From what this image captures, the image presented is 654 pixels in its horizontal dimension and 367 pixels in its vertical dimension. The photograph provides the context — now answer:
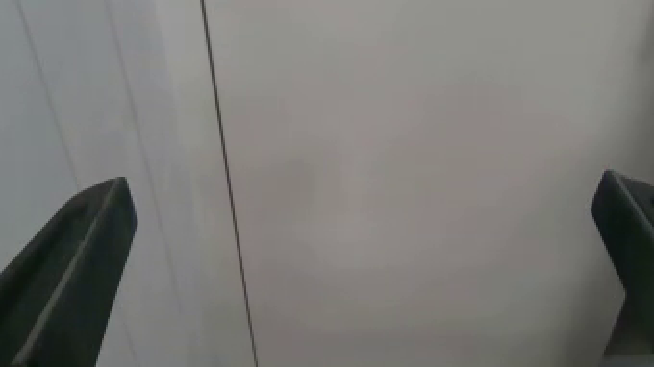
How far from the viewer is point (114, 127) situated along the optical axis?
349mm

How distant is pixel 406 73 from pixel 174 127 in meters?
0.182

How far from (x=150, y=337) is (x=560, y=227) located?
38.6 centimetres

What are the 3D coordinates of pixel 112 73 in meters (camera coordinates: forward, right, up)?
(0.347, -0.118, 0.061)

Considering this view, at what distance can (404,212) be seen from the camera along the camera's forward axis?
563 millimetres

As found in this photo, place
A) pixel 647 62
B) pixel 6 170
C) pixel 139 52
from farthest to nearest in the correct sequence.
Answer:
pixel 647 62
pixel 139 52
pixel 6 170

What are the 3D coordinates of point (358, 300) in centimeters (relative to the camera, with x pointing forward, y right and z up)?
(62.7, 3.3, -11.9)

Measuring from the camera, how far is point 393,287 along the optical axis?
0.619m

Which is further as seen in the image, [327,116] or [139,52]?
[327,116]

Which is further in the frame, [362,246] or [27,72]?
[362,246]

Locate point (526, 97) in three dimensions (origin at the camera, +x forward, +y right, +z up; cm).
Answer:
(50.4, 16.0, 6.9)

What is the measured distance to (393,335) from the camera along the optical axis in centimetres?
66.3

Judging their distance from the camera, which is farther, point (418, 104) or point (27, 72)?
point (418, 104)

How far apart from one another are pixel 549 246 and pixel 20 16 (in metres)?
0.504

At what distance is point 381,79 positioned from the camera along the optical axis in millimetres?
486

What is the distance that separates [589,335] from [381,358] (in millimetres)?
232

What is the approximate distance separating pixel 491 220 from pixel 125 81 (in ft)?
1.159

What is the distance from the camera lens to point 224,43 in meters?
0.458

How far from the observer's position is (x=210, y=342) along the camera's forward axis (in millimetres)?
597

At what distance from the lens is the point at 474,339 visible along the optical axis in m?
0.675

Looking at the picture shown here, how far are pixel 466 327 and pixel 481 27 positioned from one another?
33.6cm

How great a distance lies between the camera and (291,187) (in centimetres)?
53.9

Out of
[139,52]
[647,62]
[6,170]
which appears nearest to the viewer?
[6,170]
